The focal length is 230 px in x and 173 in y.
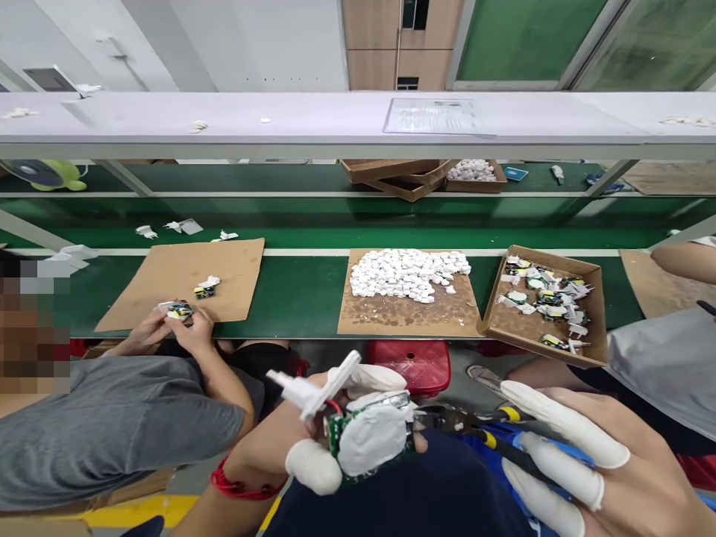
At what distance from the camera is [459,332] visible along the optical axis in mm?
595

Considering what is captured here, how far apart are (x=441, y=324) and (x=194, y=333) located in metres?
0.591

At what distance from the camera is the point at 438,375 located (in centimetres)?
79.0

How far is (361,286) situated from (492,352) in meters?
0.975

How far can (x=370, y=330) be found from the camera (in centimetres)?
62.0

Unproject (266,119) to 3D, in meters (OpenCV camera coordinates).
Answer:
(-0.191, -0.416, 0.505)

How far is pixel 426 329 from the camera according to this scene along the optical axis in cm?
60.7

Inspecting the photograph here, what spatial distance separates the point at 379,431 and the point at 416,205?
114.6 cm

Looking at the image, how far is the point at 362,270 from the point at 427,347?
0.469m

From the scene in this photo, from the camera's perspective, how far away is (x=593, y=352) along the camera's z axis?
0.506 meters

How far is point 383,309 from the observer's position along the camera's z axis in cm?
65.2

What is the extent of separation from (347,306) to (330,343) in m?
0.762

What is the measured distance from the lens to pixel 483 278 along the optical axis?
693mm

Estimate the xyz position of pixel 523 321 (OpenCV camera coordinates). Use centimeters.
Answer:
(44.7, 18.8, 59.6)

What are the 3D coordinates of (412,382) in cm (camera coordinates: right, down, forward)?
(18.8, 51.7, 79.4)

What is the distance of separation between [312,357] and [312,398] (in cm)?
132.1

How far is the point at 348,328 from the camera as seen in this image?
0.622m

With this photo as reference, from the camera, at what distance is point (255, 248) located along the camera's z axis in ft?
2.671
